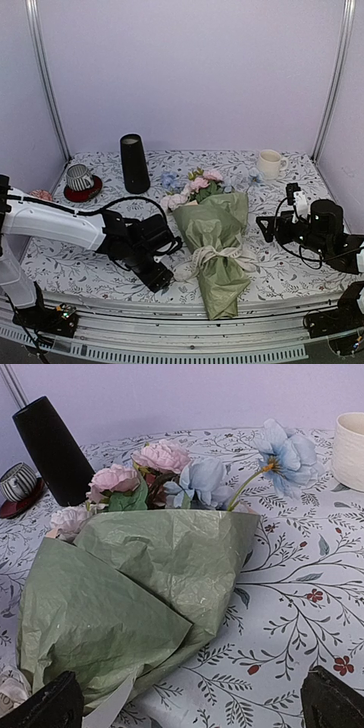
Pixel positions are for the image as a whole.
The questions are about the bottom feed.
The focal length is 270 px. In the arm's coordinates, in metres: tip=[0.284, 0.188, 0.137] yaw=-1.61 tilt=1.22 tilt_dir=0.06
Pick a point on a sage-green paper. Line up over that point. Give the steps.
Sage-green paper: pixel (110, 600)
Going straight down, the gripper lands at: (233, 722)
Gap right in the image ≈ -0.078 m
Gap up in the image ≈ 0.085 m
Image right, in the arm's axes = (cos(yaw), sin(yaw)) = (cos(-1.61), sin(-1.61)) = (-0.039, -0.999)
Image up, in the arm's axes = (-sin(yaw), cos(yaw)) = (0.999, -0.039)
Move = gap right * image right + gap up * image up = -0.078 * (-0.039, -0.999) + 0.085 * (0.999, -0.039) = (0.088, 0.075) m
New position = tip + move = (0.284, 0.188) + (0.088, 0.075) = (0.372, 0.263) m
Distance to move = sqrt(0.088^2 + 0.075^2) = 0.116 m
Lined up already (within 0.02 m)? 0.116 >= 0.02, so no
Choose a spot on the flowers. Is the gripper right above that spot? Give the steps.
Flowers: pixel (160, 456)
Going straight down, the gripper lands at: (233, 722)
Gap right in the image ≈ -0.033 m
Gap up in the image ≈ 0.225 m
Image right, in the arm's axes = (cos(yaw), sin(yaw)) = (cos(-1.61), sin(-1.61)) = (-0.039, -0.999)
Image up, in the arm's axes = (-sin(yaw), cos(yaw)) = (0.999, -0.039)
Move = gap right * image right + gap up * image up = -0.033 * (-0.039, -0.999) + 0.225 * (0.999, -0.039) = (0.226, 0.024) m
New position = tip + move = (0.284, 0.188) + (0.226, 0.024) = (0.510, 0.212) m
Distance to move = sqrt(0.226^2 + 0.024^2) = 0.227 m
Lined up (within 0.02 m)? 0.227 >= 0.02, so no
